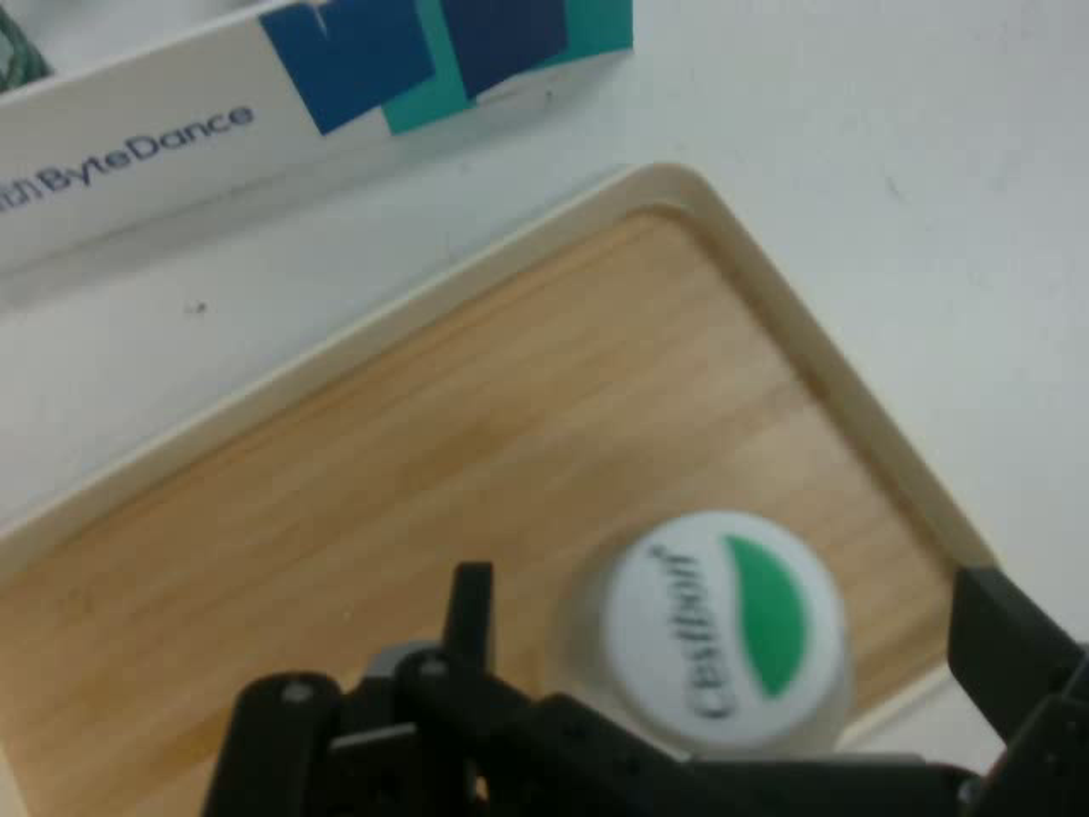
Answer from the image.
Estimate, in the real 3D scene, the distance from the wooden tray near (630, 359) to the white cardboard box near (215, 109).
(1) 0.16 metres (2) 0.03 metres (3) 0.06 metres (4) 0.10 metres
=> (1)
